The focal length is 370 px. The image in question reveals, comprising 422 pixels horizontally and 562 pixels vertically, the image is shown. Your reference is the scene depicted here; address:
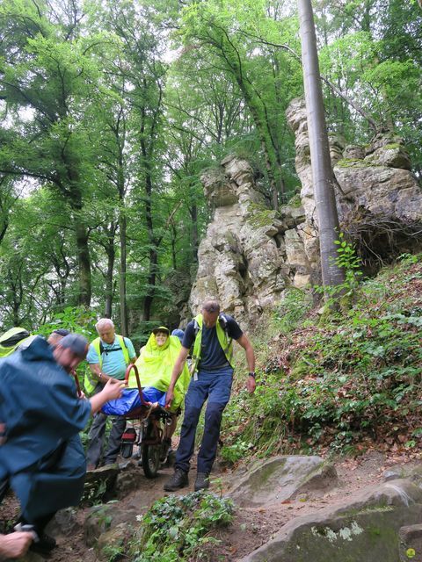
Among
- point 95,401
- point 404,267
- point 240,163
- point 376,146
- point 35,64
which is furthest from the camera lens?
point 240,163

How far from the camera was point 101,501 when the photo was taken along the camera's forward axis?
4.03 metres

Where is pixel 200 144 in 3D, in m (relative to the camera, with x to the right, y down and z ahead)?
(-0.73, -9.14, 24.86)

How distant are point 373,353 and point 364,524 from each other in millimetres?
2143

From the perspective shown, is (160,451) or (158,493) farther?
(160,451)

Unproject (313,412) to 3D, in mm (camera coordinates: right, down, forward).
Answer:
(1215, 1559, 4410)

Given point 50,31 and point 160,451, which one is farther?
point 50,31

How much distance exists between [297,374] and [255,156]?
672 inches

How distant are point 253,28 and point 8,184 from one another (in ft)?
42.5

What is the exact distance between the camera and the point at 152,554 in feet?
8.57

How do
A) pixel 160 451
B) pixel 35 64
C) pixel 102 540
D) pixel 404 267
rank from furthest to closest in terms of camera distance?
pixel 35 64 > pixel 404 267 > pixel 160 451 > pixel 102 540

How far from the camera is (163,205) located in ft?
70.3

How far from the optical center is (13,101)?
605 inches

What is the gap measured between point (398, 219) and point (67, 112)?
1398cm

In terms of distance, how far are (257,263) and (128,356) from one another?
10.5m

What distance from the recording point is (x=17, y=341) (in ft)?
12.9

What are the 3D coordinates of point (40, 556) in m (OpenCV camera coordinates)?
(-1.37, 2.21, 2.99)

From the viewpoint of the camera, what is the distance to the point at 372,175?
10320mm

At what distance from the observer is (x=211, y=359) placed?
452 centimetres

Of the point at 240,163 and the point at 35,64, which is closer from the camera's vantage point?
the point at 35,64

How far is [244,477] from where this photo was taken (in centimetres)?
388

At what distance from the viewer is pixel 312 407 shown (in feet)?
14.8

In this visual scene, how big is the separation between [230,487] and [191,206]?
65.7ft
